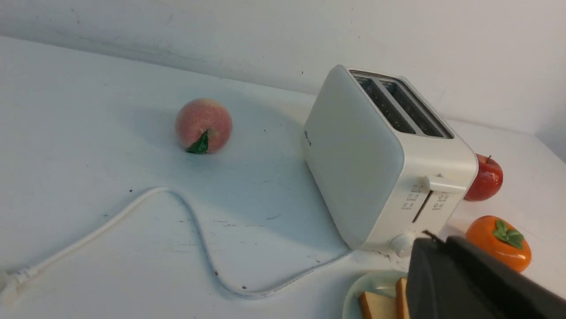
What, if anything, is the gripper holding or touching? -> Nothing clearly visible
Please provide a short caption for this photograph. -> A white toaster stands on a pale table among several pieces of produce and a dish of bread.
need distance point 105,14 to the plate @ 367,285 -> 58.3 cm.
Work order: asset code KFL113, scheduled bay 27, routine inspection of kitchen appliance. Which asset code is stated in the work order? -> KFL113
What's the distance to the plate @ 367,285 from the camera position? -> 46.0 cm.
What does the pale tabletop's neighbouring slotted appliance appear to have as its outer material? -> Smooth white plastic or painted metal
